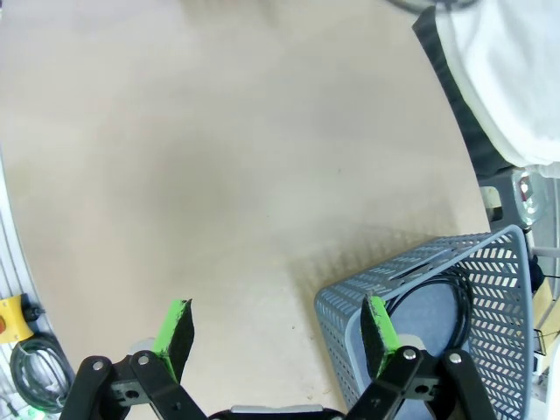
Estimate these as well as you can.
Point (x=252, y=214) has a depth from the camera of 34.0 cm.
Point (x=222, y=327) sits 33.1 cm from the camera.
Along the camera's viewing axis, point (x=302, y=173) is 35.2 cm out.
The camera is separated from point (x=76, y=263) by 30.3 cm.
The camera's distance to point (x=492, y=206) is greater than its distance to point (x=221, y=17) by 83.2 cm.
